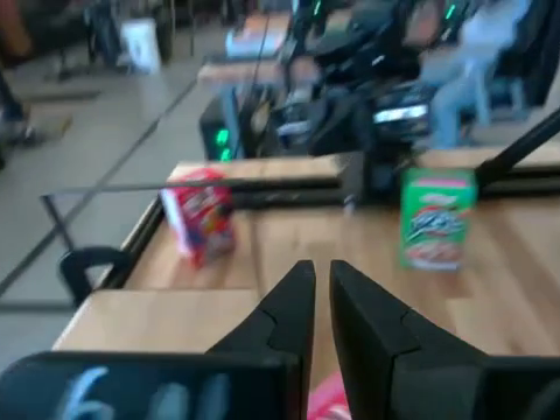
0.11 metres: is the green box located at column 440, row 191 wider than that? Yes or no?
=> no
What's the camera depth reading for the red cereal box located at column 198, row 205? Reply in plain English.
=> The camera is 0.488 metres from the red cereal box located at column 198, row 205.
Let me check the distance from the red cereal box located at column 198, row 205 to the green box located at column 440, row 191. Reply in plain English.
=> I'd say 0.293 metres.
